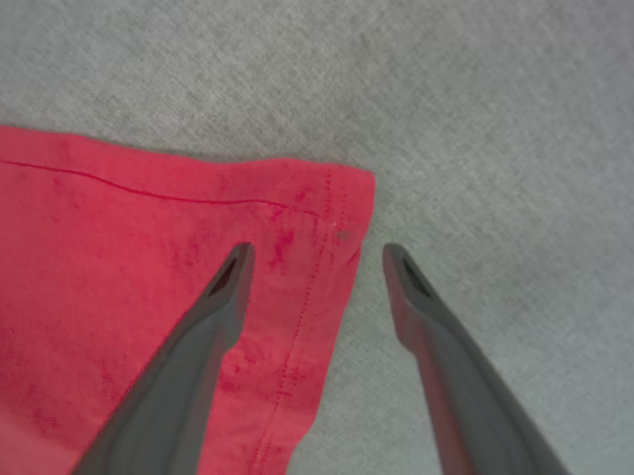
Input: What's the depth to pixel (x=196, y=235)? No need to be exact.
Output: 121 mm.
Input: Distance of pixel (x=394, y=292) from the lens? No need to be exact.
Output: 95 mm.
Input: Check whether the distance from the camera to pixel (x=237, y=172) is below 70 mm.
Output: No.
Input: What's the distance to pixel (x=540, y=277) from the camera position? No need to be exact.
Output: 139 mm.
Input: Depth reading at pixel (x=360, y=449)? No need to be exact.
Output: 169 mm.
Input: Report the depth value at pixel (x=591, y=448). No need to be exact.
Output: 184 mm.
